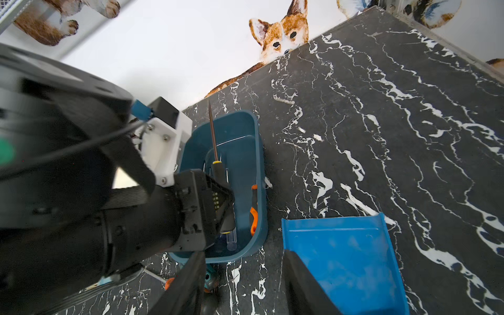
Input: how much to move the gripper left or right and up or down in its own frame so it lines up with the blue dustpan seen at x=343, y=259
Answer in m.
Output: It's 0.124 metres to the right and 0.115 metres down.
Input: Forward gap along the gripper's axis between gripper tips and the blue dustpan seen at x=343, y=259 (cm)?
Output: Roughly 8.5 centimetres ahead of the tips.
